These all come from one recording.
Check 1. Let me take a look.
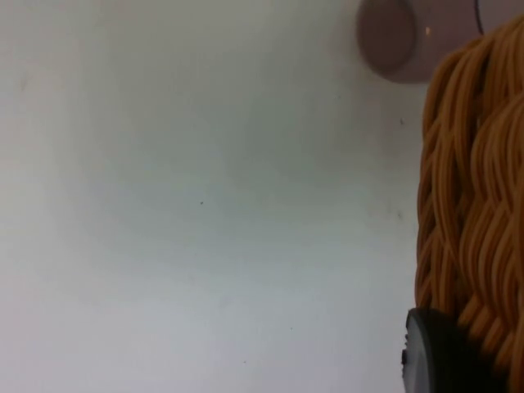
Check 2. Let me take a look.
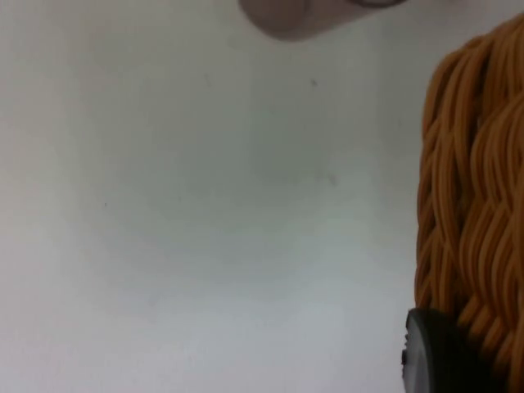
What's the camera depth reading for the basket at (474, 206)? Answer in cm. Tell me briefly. Roughly 9.4cm from the viewpoint.
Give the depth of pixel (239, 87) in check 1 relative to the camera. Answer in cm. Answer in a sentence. It's 27.2cm away.
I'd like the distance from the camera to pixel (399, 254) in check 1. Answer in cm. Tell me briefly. 33.8cm, roughly.
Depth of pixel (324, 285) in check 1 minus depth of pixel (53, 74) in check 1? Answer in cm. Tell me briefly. By about 8.2cm.
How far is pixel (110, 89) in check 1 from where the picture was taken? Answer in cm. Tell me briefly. Roughly 24.5cm from the viewpoint.
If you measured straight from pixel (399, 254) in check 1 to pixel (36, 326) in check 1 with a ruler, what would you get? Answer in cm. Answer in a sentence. That's roughly 22.3cm.
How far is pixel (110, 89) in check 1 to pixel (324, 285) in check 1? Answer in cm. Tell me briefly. About 17.0cm apart.
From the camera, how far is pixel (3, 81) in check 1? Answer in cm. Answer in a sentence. I'd estimate 22.5cm.
